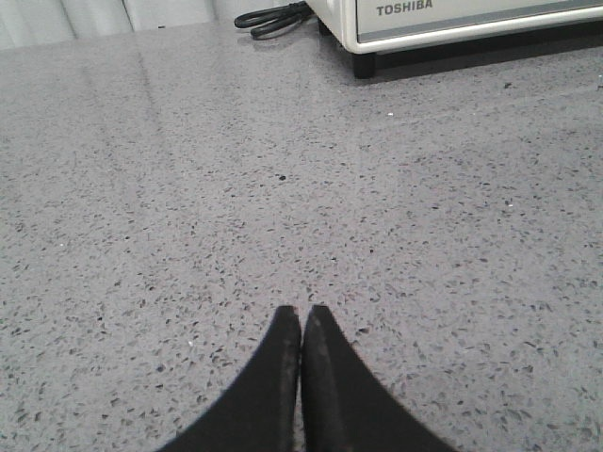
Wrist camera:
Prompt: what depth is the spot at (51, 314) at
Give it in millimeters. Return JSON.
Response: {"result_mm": 194}

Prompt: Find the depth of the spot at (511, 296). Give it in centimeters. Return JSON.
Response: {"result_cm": 17.5}

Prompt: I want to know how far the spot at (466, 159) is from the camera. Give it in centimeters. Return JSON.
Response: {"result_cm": 25.5}

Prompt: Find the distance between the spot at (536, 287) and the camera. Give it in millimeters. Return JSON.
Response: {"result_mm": 177}

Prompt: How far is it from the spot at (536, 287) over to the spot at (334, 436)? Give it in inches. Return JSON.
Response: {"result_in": 5.6}

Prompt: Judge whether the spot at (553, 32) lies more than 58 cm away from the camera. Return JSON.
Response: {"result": false}

